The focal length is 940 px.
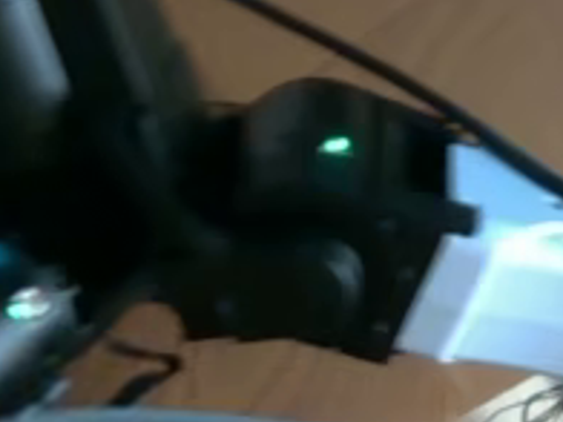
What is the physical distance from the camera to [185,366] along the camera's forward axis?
70.7cm

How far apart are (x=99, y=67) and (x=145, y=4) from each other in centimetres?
2.6

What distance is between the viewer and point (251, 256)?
267 mm

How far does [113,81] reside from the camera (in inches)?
10.76

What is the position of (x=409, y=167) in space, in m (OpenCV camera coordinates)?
(0.040, -0.014, 0.293)

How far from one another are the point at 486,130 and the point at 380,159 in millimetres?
54

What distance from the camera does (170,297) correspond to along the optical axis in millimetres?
278

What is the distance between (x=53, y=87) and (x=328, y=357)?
2.062 ft

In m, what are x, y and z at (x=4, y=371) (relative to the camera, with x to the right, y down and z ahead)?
(-0.070, 0.043, 0.269)

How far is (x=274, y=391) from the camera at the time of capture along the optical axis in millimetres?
778

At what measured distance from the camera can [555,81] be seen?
0.896m

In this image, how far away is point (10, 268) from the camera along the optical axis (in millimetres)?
278

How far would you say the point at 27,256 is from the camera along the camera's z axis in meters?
0.283

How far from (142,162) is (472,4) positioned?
0.679 metres

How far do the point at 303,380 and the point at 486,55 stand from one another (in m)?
0.358

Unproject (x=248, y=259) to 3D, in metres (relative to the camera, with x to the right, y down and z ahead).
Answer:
(-0.008, 0.014, 0.268)

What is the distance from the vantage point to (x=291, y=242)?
268 mm
